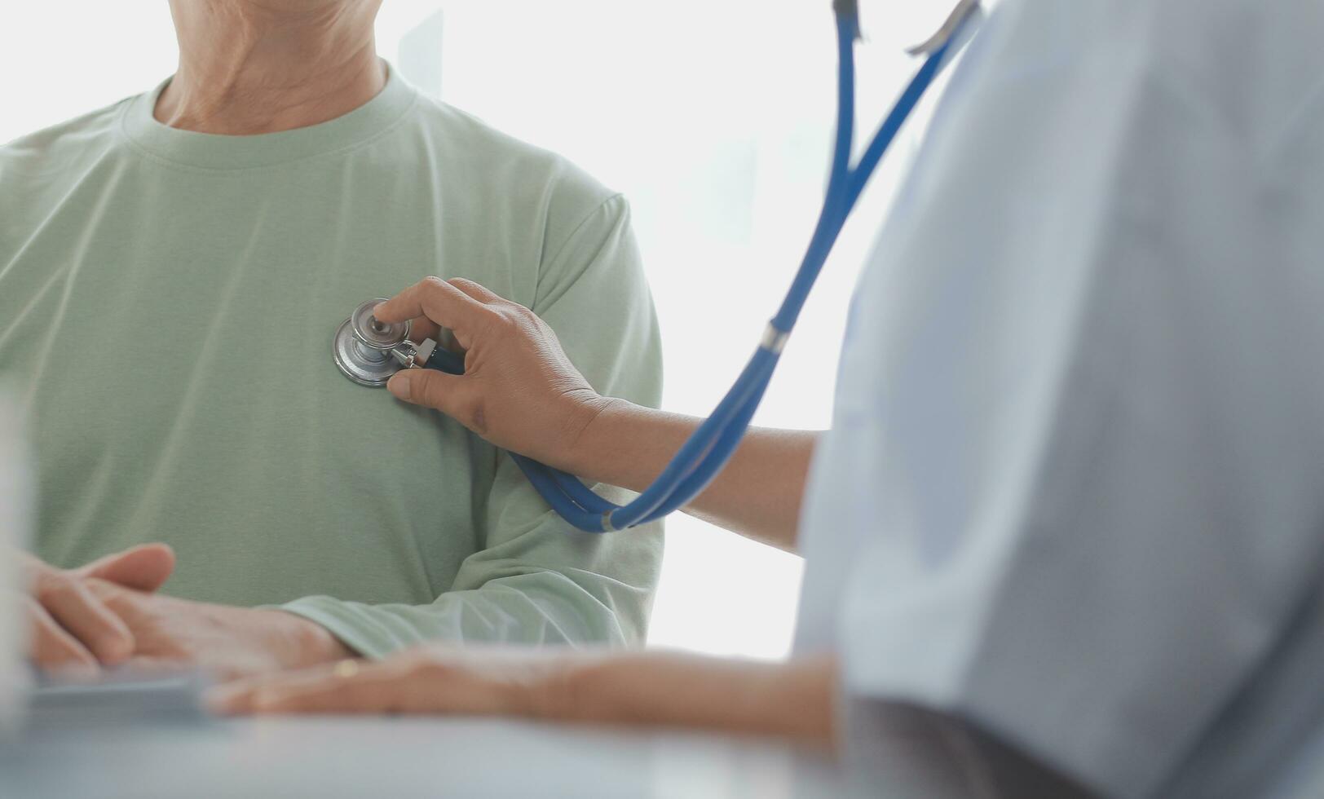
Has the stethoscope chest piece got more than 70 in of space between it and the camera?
No.
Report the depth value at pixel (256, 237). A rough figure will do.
41 in.
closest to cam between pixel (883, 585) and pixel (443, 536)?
Pixel (883, 585).
